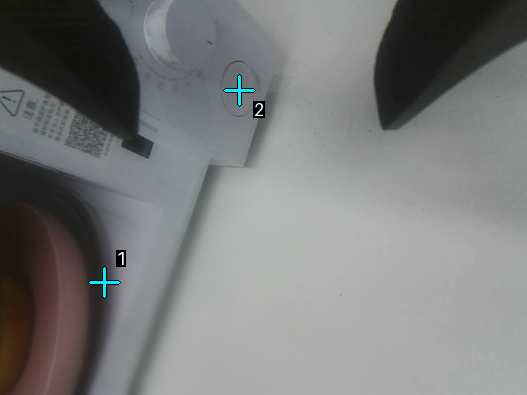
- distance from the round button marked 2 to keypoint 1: 6.5 inches
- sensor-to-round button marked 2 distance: 10.9 inches
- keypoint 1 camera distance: 11.6 inches
